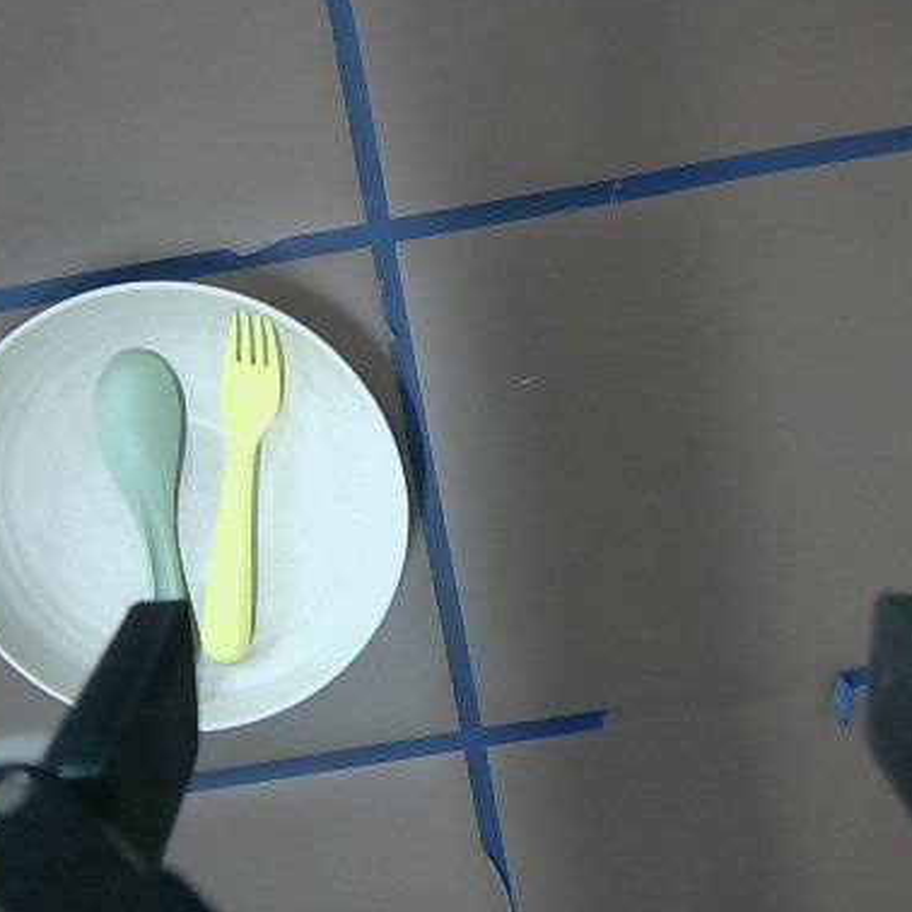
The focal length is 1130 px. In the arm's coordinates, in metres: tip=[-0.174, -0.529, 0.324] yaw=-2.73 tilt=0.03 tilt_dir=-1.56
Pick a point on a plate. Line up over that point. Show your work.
Plate: at (324, 500)
Spot straight below the gripper: (486, 302)
Gap right in the image ≈ -0.072 m
Gap up in the image ≈ -0.087 m
Image right, in the arm's axes = (cos(yaw), sin(yaw)) = (cos(-2.73), sin(-2.73)) = (-0.916, -0.400)
Image up, in the arm's axes = (-sin(yaw), cos(yaw)) = (0.400, -0.916)
Move = gap right × image right + gap up × image up = -0.072 × (-0.916, -0.400) + (-0.087) × (0.400, -0.916) = (0.031, 0.108) m
Target = tip + move = (-0.174, -0.529) + (0.031, 0.108) = (-0.143, -0.421) m
Distance to move = √(0.031² + 0.108²) = 0.112 m
Lined up to begin with (within 0.02 m)? 0.112 ≥ 0.02, so no
